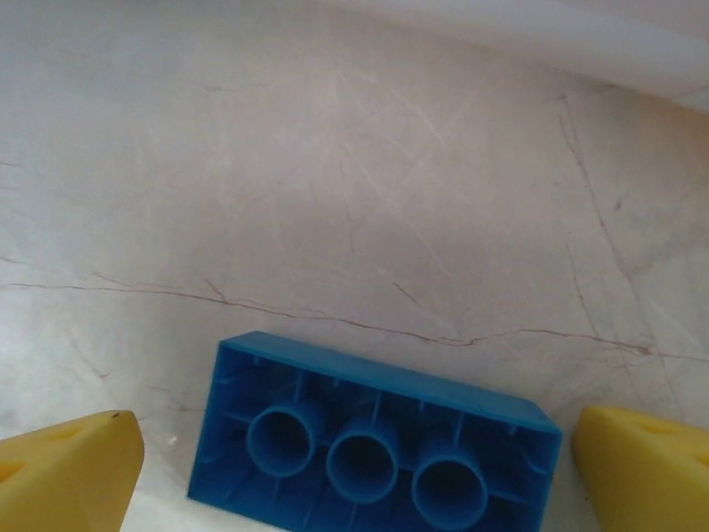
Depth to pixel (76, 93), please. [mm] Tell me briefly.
It's about 117 millimeters away.
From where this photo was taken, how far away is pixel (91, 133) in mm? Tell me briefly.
It's about 116 millimeters away.
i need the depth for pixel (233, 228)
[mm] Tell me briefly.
About 108 millimeters from the camera.
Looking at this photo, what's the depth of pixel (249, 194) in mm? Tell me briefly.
It's 108 millimeters away.
